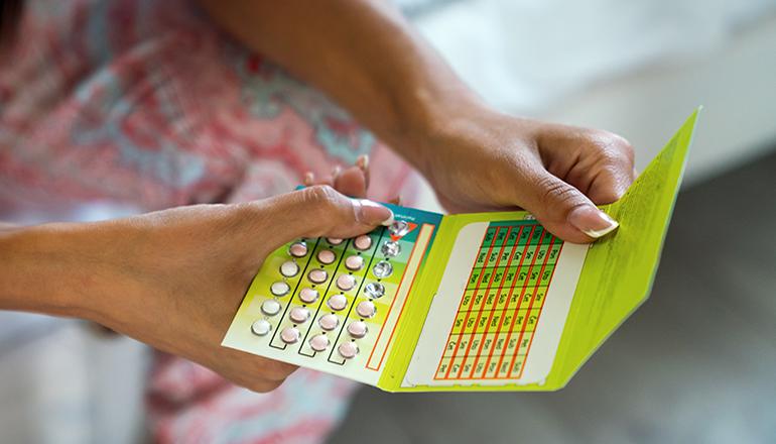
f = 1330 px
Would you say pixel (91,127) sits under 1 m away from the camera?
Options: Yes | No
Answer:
Yes
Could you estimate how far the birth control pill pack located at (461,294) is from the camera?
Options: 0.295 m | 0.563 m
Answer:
0.563 m
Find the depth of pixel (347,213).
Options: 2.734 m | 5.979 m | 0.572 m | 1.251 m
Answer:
0.572 m
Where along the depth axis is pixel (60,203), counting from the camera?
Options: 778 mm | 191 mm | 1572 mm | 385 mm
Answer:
778 mm
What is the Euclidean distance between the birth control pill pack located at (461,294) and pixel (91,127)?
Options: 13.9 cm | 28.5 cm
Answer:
28.5 cm
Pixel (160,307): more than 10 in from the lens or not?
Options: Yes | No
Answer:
Yes
